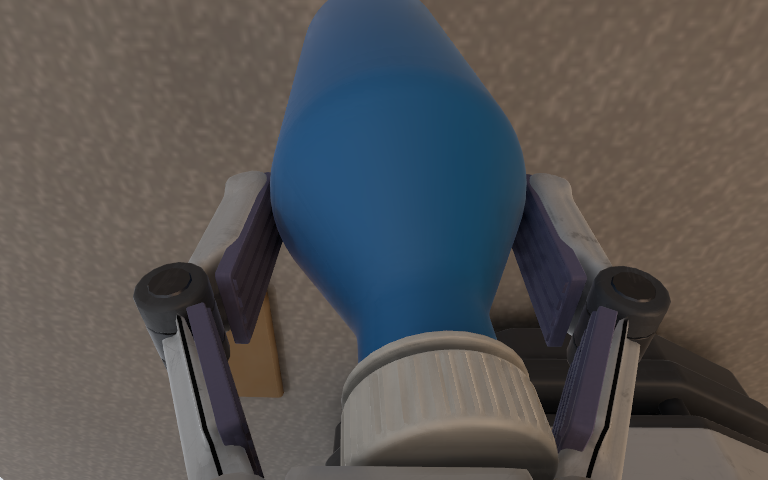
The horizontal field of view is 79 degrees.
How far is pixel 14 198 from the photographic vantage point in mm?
441

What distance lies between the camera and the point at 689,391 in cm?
44.1

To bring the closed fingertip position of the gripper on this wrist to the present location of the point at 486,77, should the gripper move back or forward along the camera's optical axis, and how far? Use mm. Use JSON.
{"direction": "forward", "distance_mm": 231}

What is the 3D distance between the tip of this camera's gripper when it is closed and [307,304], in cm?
40.8

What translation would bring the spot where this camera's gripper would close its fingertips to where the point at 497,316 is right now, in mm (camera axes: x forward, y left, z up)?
(400, -126, -92)

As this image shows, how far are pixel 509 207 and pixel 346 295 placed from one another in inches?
1.71

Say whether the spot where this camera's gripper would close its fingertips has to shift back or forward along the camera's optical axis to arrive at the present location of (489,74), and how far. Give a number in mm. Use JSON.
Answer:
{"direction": "forward", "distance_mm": 230}

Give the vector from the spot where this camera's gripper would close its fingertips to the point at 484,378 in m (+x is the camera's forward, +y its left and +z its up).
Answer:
(-0.072, -0.010, -0.024)

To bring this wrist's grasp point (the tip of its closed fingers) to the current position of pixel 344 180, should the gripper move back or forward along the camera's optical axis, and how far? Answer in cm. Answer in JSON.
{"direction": "back", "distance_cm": 3.7}

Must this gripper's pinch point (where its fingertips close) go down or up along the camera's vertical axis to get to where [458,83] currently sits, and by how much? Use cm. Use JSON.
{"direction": "up", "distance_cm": 3.3}

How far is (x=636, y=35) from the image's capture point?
0.35 metres

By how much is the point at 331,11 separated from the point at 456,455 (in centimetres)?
18.0

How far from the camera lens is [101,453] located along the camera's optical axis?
73.8 centimetres

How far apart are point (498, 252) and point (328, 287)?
37 mm

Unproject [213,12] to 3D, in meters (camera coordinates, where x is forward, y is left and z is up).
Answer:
(0.340, 0.123, 0.165)

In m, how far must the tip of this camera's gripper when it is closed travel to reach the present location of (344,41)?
0.06

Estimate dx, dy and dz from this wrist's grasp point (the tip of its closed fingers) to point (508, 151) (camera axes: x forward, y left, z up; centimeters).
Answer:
(-2.3, -2.6, 1.7)

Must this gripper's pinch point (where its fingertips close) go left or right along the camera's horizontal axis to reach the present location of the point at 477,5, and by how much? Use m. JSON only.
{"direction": "right", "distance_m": 0.063}

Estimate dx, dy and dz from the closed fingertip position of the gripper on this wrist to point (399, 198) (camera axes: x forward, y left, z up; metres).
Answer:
(-0.043, 0.001, 0.004)

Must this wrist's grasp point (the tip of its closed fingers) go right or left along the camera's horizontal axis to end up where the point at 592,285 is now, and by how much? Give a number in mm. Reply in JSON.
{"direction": "right", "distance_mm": 41}
